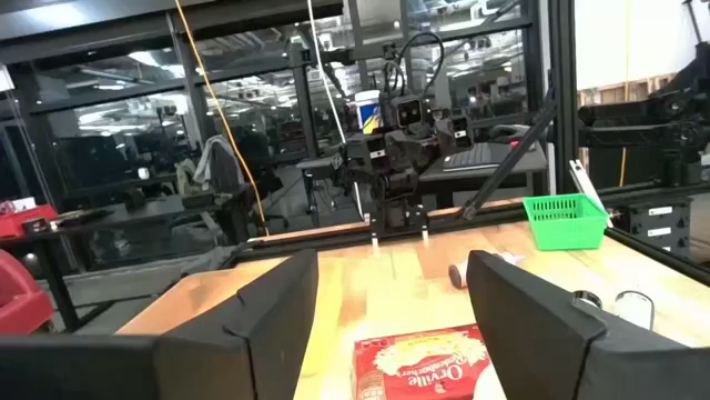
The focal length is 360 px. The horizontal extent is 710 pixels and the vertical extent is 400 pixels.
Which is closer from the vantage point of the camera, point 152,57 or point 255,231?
point 255,231

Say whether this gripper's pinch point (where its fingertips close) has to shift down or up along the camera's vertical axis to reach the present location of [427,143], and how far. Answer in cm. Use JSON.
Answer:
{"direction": "up", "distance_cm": 12.3}

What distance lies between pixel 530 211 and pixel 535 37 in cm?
337.4

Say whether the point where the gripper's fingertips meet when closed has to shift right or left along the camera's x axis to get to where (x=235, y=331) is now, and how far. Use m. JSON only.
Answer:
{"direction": "left", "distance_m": 0.030}

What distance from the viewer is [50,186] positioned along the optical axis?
3.523m

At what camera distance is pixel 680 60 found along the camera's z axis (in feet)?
10.197

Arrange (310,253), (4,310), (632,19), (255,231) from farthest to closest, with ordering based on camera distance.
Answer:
(632,19) → (255,231) → (4,310) → (310,253)

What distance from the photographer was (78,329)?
2.542m

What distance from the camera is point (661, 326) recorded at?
0.387 m

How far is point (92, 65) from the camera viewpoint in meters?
3.378

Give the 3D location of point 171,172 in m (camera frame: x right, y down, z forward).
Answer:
(-1.818, -0.300, 3.473)

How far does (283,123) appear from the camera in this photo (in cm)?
353.8

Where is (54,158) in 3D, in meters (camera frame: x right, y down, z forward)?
(-2.985, -0.445, 3.492)

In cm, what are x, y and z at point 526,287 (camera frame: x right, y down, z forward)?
(3.7, 1.8, 7.9)

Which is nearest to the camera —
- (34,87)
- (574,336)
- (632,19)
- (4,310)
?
(574,336)

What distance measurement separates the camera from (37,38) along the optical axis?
3147 mm

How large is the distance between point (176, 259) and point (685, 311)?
12.785 feet

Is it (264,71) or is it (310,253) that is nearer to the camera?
(310,253)

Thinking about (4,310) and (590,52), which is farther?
(590,52)

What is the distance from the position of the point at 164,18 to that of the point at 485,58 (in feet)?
9.678

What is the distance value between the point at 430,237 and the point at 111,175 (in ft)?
12.541

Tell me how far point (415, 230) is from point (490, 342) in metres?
0.684

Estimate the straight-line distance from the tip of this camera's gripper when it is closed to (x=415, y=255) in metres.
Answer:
0.592

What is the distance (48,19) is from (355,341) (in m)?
4.080

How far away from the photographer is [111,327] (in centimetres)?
250.0

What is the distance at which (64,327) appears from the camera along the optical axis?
2.576 metres

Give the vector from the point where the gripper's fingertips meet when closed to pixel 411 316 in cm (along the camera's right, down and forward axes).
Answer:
(6.1, 13.2, 37.4)
